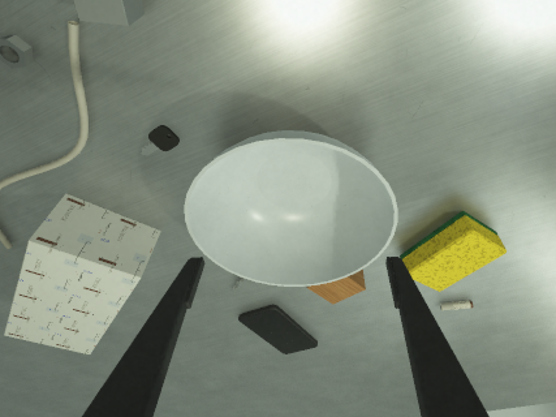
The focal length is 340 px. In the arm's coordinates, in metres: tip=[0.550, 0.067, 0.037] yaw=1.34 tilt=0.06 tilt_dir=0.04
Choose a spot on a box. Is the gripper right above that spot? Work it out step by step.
Box: at (78, 275)
Going straight down, the gripper lands at: (298, 141)
Error right in the image ≈ -0.223 m
Error up in the image ≈ -0.150 m
Image right, in the arm's axes = (cos(yaw), sin(yaw)) = (cos(1.34), sin(1.34)) = (0.229, 0.973)
Image up, in the arm's axes = (-sin(yaw), cos(yaw)) = (-0.973, 0.229)
Move = error right × image right + error up × image up = -0.223 × (0.229, 0.973) + (-0.150) × (-0.973, 0.229) = (0.095, -0.251) m
Goal = tip + move = (0.550, 0.067) + (0.095, -0.251) = (0.645, -0.184) m
Length of the move = √(0.095² + (-0.251)²) = 0.268 m
Lined up (within 0.02 m)? 0.268 ≥ 0.02, so no
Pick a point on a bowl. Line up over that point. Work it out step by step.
Bowl: at (291, 210)
Going straight down, the gripper lands at: (298, 141)
Error right in the image ≈ -0.015 m
Error up in the image ≈ -0.124 m
Image right, in the arm's axes = (cos(yaw), sin(yaw)) = (cos(1.34), sin(1.34)) = (0.229, 0.973)
Image up, in the arm's axes = (-sin(yaw), cos(yaw)) = (-0.973, 0.229)
Move = error right × image right + error up × image up = -0.015 × (0.229, 0.973) + (-0.124) × (-0.973, 0.229) = (0.117, -0.043) m
Goal = tip + move = (0.550, 0.067) + (0.117, -0.043) = (0.667, 0.024) m
Length of the move = √(0.117² + (-0.043)²) = 0.125 m
Lined up already (within 0.02 m)? 0.125 ≥ 0.02, so no
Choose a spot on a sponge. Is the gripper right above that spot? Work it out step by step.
Sponge: at (452, 252)
Going straight down, the gripper lands at: (298, 141)
Error right in the image ≈ 0.159 m
Error up in the image ≈ -0.165 m
Image right, in the arm's axes = (cos(yaw), sin(yaw)) = (cos(1.34), sin(1.34)) = (0.229, 0.973)
Image up, in the arm's axes = (-sin(yaw), cos(yaw)) = (-0.973, 0.229)
Move = error right × image right + error up × image up = 0.159 × (0.229, 0.973) + (-0.165) × (-0.973, 0.229) = (0.197, 0.117) m
Goal = tip + move = (0.550, 0.067) + (0.197, 0.117) = (0.747, 0.184) m
Length of the move = √(0.197² + 0.117²) = 0.229 m
Lined up (within 0.02 m)? 0.229 ≥ 0.02, so no
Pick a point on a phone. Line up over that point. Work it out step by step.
Phone: at (278, 329)
Going straight down, the gripper lands at: (298, 141)
Error right in the image ≈ -0.048 m
Error up in the image ≈ -0.376 m
Image right, in the arm's axes = (cos(yaw), sin(yaw)) = (cos(1.34), sin(1.34)) = (0.229, 0.973)
Image up, in the arm's axes = (-sin(yaw), cos(yaw)) = (-0.973, 0.229)
Move = error right × image right + error up × image up = -0.048 × (0.229, 0.973) + (-0.376) × (-0.973, 0.229) = (0.355, -0.133) m
Goal = tip + move = (0.550, 0.067) + (0.355, -0.133) = (0.905, -0.066) m
Length of the move = √(0.355² + (-0.133)²) = 0.379 m
Lined up already (within 0.02 m)? 0.379 ≥ 0.02, so no
